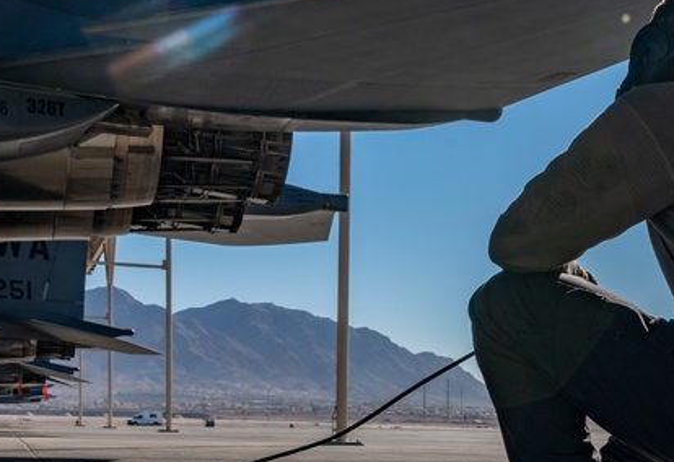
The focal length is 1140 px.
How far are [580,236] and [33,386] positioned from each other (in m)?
30.9

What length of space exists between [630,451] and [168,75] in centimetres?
278

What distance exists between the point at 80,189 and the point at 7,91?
0.75 m

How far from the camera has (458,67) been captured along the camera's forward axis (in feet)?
14.6

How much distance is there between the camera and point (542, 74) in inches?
175

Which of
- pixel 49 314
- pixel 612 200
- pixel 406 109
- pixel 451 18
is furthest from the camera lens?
pixel 49 314

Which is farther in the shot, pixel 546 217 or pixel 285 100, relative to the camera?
pixel 285 100

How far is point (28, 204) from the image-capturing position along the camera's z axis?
5.64 metres

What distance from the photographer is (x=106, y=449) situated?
11.4 m

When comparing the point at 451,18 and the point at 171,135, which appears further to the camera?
the point at 171,135

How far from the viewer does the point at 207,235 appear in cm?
674

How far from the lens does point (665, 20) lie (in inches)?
95.1

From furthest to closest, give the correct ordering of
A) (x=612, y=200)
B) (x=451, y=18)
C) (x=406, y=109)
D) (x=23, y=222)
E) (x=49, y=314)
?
(x=49, y=314) → (x=23, y=222) → (x=406, y=109) → (x=451, y=18) → (x=612, y=200)

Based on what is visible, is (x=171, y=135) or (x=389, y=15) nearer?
(x=389, y=15)

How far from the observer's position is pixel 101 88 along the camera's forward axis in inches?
194

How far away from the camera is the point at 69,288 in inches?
825

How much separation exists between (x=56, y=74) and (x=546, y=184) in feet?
10.6

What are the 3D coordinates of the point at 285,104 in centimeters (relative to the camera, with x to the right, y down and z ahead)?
(-21, -53, 484)

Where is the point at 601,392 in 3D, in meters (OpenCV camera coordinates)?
(0.53, 0.32, 2.26)

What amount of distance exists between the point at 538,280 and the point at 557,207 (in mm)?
210

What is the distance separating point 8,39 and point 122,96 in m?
0.63

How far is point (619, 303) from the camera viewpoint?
239 cm

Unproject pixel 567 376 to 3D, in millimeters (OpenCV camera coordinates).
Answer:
(470, 298, 2314)
